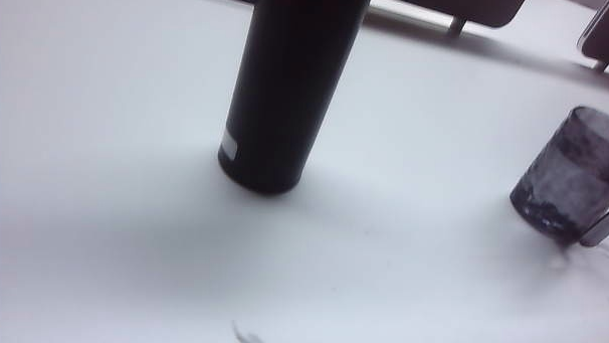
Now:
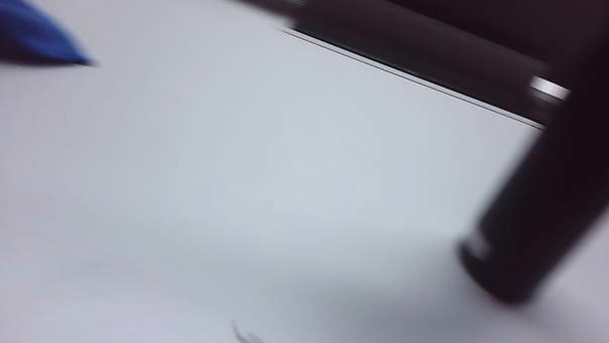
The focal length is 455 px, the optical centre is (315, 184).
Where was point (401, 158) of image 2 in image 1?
[155, 74]
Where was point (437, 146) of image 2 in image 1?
[200, 56]
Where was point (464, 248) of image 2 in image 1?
[221, 152]
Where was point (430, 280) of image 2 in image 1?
[186, 192]
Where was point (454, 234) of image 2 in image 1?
[216, 142]
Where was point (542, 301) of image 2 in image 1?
[306, 185]
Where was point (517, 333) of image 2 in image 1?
[279, 220]
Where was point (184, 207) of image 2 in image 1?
out of view
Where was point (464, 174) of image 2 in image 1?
[231, 80]
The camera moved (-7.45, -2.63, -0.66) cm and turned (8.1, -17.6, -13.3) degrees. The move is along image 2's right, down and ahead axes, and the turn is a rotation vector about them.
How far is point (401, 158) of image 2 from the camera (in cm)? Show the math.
Same point in image 1: (155, 74)
Lens distortion: small
Without the rotation = (155, 74) rotated by (-8.1, 17.6, 13.3) degrees = (322, 128)
Shift in x = 322 - 401 = -79 px
Pixels from centre = 322 - 315 = 7 px
Depth = (focal length × move right - pixels from centre × move ahead) / shift = (455 × (-7.45) - 7 × (-0.66)) / (-79) = (-3389.75 - (-4.62)) / (-79) = -3385.13 / (-79) = 42.8 cm
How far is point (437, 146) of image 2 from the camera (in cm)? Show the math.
Same point in image 1: (200, 56)
Lens distortion: small
Without the rotation = (200, 56) rotated by (-8.1, 17.6, 13.3) degrees = (366, 119)
Shift in x = 366 - 437 = -71 px
Pixels from centre = 366 - 315 = 51 px
Depth = (focal length × move right - pixels from centre × move ahead) / shift = (455 × (-7.45) - 51 × (-0.66)) / (-71) = (-3389.75 - (-33.66)) / (-71) = -3356.09 / (-71) = 47.3 cm
